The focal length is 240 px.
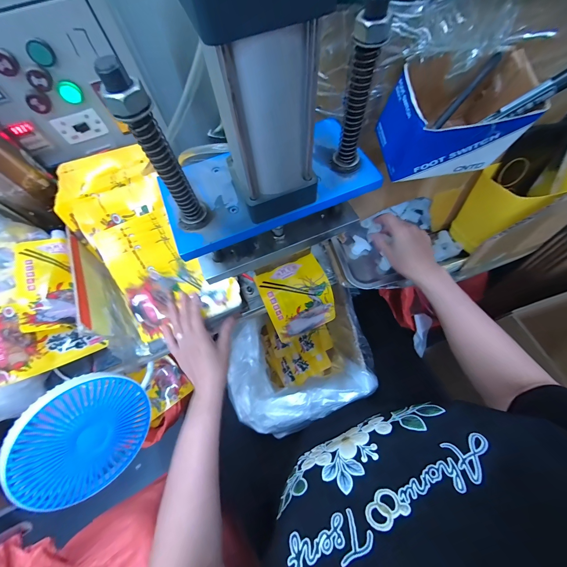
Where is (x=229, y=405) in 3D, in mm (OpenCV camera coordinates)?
(-118, 267, 536)

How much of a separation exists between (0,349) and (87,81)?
43.5 centimetres

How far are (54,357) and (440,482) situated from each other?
54.3 cm

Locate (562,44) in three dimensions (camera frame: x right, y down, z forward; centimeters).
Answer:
(31.5, -27.0, 27.7)

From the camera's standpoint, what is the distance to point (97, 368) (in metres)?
0.434

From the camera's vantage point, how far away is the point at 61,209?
1.365 feet

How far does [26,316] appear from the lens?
379 millimetres

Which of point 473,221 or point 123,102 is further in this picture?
point 473,221

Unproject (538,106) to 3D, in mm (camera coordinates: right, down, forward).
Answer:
(235, -163, 226)

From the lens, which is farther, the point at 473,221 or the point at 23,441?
the point at 473,221

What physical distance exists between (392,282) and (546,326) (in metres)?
1.062

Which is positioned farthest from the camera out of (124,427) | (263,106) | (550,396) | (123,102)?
(124,427)

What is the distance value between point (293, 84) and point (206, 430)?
384mm

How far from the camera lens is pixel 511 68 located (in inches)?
9.67

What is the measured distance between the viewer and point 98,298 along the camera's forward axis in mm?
416

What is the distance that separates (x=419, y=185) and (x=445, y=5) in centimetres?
21.2

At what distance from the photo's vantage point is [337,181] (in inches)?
10.69

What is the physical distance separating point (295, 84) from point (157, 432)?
27.76 inches

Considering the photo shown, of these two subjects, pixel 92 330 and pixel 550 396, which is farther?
pixel 92 330

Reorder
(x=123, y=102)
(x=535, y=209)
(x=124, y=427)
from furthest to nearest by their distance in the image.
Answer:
(x=124, y=427)
(x=535, y=209)
(x=123, y=102)

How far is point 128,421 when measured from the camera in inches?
15.27

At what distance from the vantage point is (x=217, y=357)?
0.383 meters

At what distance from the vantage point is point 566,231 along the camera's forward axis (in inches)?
22.98
